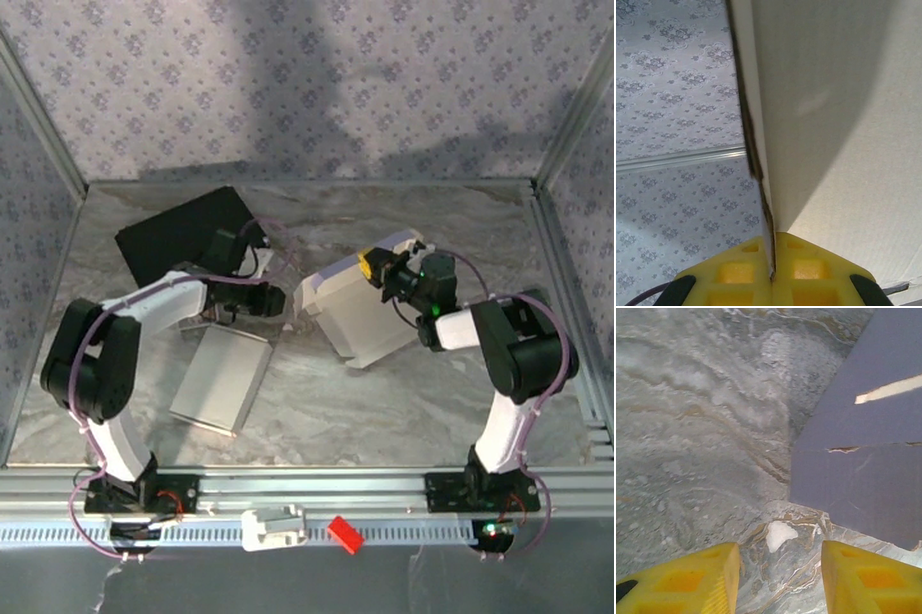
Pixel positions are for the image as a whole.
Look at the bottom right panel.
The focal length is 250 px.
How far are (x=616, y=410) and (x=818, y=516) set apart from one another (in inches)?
5.30

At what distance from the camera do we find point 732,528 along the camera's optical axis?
148mm

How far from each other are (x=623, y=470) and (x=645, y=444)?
0.054 feet

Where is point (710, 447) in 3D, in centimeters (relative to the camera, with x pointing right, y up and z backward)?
(-3.4, 0.8, -14.5)

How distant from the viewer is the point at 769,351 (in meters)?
0.162

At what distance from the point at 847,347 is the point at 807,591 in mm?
177

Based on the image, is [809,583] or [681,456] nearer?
[681,456]

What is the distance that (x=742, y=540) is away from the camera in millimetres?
150

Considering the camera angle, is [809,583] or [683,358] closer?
[683,358]

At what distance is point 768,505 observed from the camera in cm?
15.7

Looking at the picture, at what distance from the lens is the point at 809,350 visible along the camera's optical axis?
6.84 inches

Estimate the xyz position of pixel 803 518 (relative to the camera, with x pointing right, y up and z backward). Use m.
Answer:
(0.023, -0.038, -0.166)

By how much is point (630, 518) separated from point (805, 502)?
9.4 centimetres

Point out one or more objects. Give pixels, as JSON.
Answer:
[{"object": "grey-looking box panel", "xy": [887, 448]}]

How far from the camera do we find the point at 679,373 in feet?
0.464

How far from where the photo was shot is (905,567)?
0.067m

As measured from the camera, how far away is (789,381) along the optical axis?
0.166 metres
